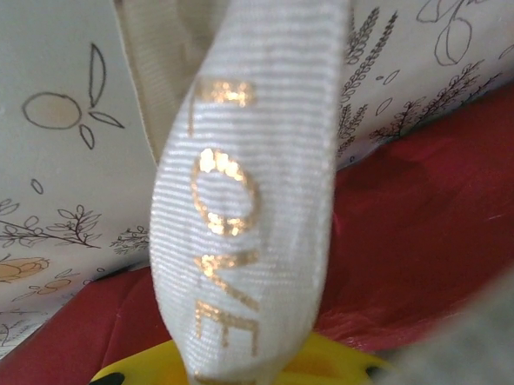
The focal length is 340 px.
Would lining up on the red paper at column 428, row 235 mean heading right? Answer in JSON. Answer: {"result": true}
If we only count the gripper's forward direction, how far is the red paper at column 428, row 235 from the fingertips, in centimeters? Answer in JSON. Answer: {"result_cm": 0.9}
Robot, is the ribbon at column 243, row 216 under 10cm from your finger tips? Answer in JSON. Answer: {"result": true}
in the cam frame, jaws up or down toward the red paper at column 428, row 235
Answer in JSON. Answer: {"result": "up"}
